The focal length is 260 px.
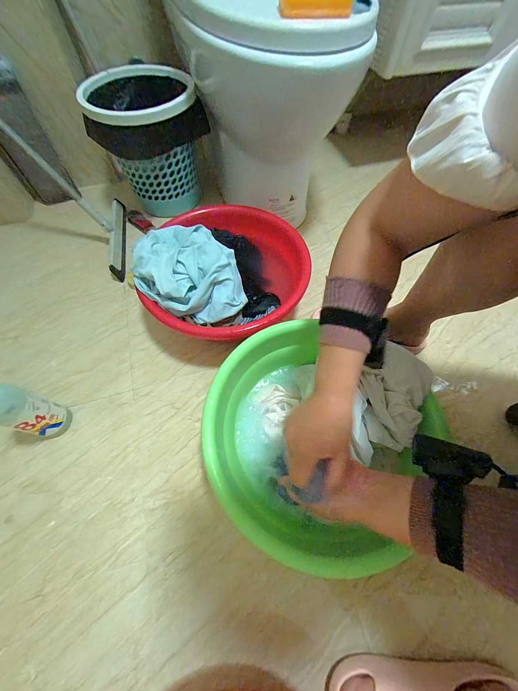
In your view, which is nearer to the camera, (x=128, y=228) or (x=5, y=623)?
(x=5, y=623)

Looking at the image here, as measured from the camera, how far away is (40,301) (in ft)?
2.157

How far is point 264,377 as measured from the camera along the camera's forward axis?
21.41 inches

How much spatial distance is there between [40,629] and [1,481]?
9.54 inches

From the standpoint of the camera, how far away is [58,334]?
0.623 m

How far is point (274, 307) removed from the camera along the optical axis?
0.543 m

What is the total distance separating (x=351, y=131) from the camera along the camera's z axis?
2.508 feet

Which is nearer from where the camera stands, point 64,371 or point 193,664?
point 193,664

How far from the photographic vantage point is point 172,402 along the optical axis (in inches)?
21.57

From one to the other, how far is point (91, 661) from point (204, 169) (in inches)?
40.27

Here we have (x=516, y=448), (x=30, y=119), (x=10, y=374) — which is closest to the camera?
(x=516, y=448)

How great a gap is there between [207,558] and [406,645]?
0.318 m

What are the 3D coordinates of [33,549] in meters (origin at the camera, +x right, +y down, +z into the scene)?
(-0.371, 0.334, 0.432)

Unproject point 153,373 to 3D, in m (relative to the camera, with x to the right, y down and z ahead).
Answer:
(-0.231, 0.061, 0.577)

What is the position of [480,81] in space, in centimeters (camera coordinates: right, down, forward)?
(16.5, -19.6, 19.6)

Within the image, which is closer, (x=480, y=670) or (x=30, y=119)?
(x=480, y=670)

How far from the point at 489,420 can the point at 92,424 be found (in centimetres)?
79.5

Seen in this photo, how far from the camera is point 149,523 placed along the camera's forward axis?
0.449 metres

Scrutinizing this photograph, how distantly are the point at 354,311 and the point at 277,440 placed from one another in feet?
0.946

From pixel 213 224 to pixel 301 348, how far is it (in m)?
0.371

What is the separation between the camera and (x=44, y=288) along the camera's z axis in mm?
674

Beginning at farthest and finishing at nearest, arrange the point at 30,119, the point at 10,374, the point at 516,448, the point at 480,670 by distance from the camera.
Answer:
1. the point at 30,119
2. the point at 10,374
3. the point at 516,448
4. the point at 480,670

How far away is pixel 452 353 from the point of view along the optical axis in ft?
1.975
